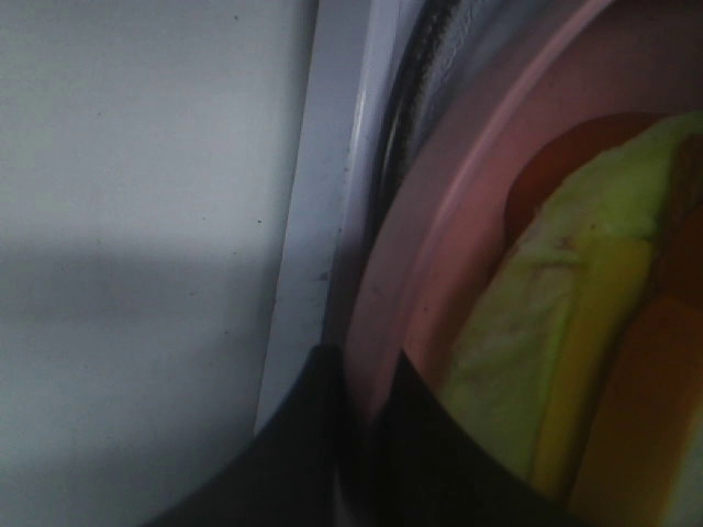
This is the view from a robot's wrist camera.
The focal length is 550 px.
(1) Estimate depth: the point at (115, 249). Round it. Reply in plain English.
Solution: The point at (115, 249) lies at roughly 15 cm from the camera.
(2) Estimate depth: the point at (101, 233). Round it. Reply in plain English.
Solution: The point at (101, 233) lies at roughly 15 cm from the camera.
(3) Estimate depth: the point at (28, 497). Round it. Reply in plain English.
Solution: The point at (28, 497) lies at roughly 15 cm from the camera.
